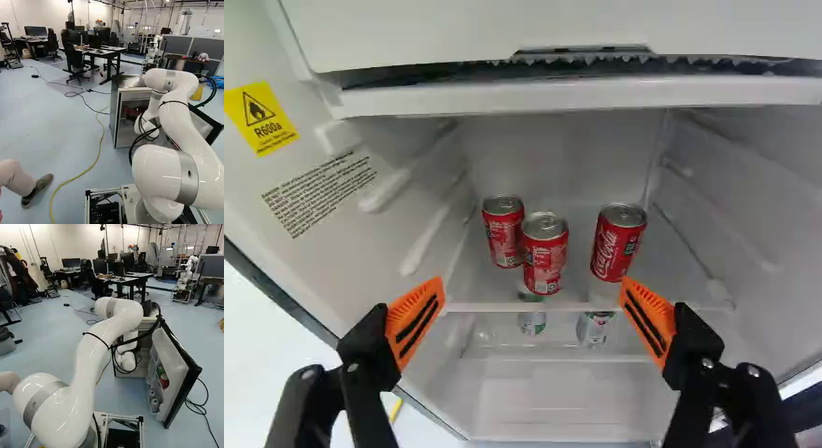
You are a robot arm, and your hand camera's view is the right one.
For my lab report, what is the width of the separate can at pixel (617, 244), in meters?
=> Approximately 0.052 m.
Guess the length of the separate can at pixel (617, 244). Report lengths in meters.
=> It comes to about 0.111 m.
Camera-to-separate can at pixel (617, 244) range, in meters?
=> Roughly 0.272 m.
